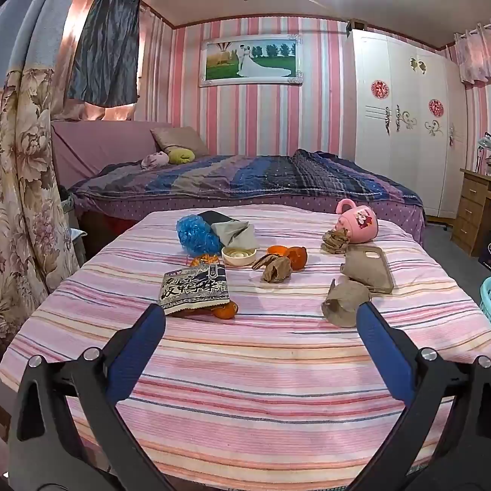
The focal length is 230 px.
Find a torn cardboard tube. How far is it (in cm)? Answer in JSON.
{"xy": [344, 304], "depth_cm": 24.9}
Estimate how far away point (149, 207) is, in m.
1.110
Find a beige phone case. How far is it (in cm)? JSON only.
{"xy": [371, 268], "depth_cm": 37.0}
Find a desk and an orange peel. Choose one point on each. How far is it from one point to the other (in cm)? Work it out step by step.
Desk: at (260, 378), depth ≈ 19.3 cm
Orange peel: at (224, 309), depth ≈ 26.4 cm
Offset across the image ≈ 6.4 cm
Depth offset = 26.4 - 19.3 = 7.1 cm
Straight-line distance = √(offset across the image² + depth offset²) = √(6.4² + 7.1²) = 9.6 cm
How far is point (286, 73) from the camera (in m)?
2.361
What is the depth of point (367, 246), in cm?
44.0
